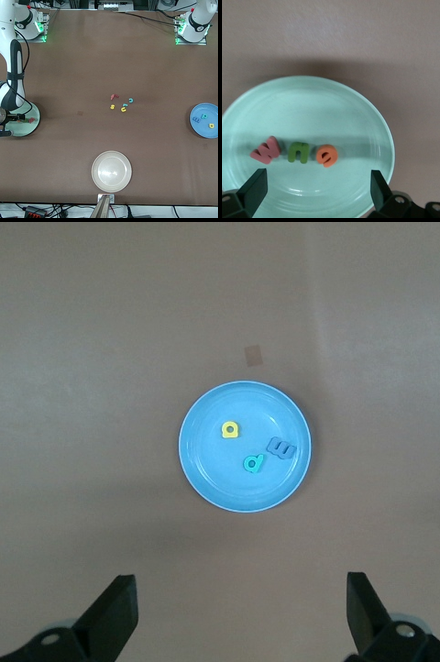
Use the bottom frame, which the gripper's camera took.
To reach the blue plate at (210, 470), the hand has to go left.
